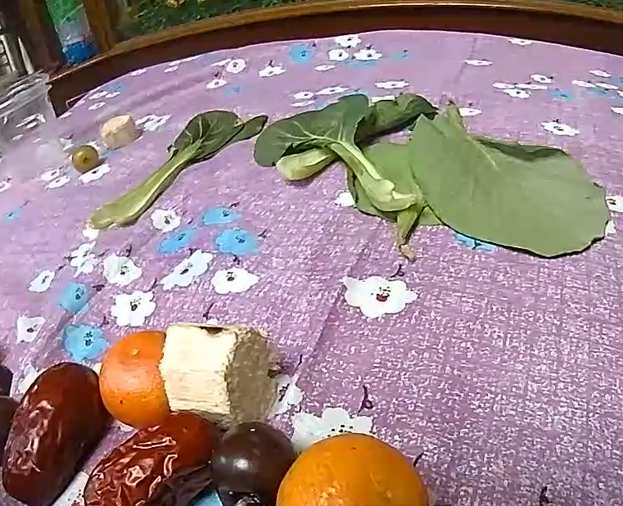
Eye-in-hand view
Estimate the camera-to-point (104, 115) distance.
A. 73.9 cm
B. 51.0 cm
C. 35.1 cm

B

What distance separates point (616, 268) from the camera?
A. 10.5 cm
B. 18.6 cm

B

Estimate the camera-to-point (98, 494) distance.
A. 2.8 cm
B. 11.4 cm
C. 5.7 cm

B

